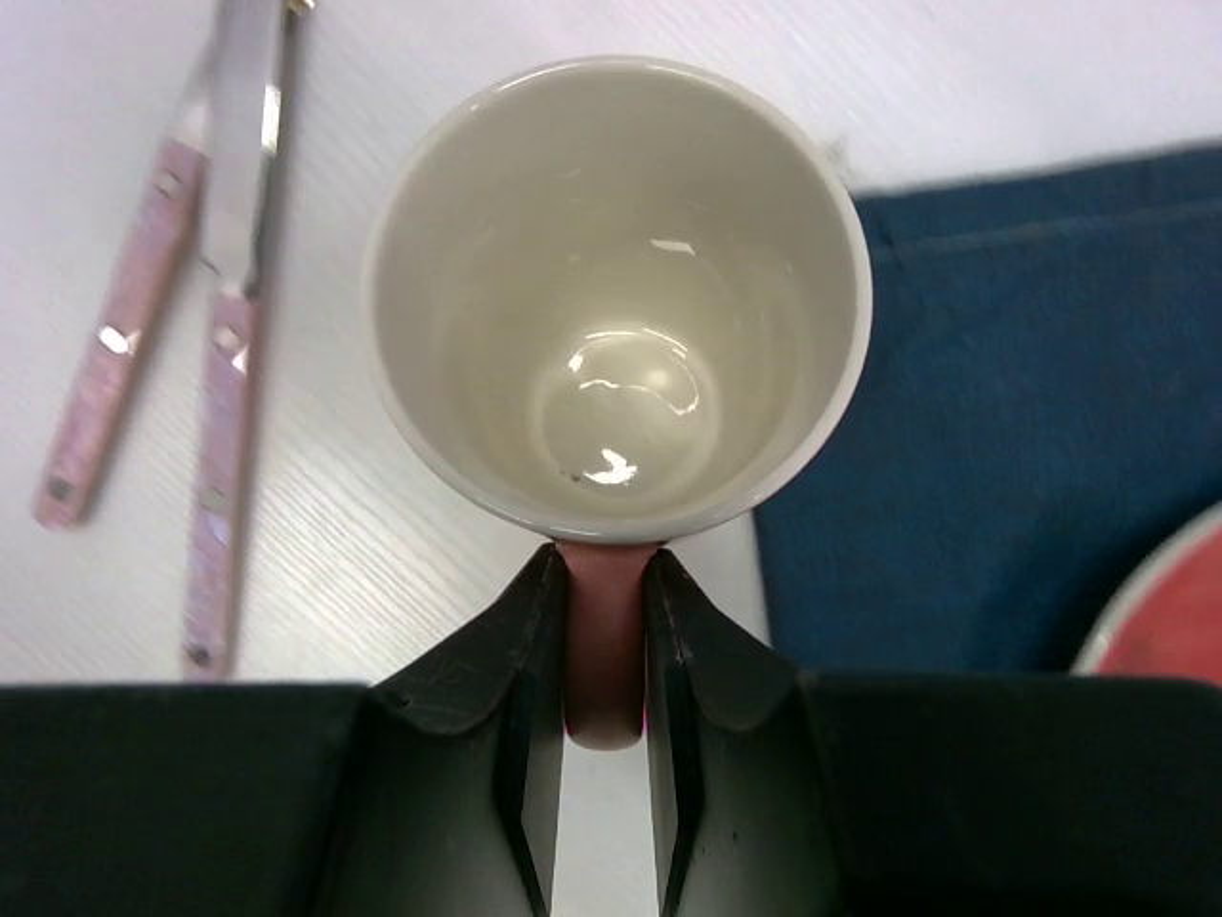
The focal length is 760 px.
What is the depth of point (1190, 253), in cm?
23.5
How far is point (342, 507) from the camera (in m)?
0.222
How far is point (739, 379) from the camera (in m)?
0.159
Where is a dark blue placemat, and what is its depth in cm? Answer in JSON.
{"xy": [1028, 438], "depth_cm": 23.3}
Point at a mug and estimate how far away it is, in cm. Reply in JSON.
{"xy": [617, 285], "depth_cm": 16.2}
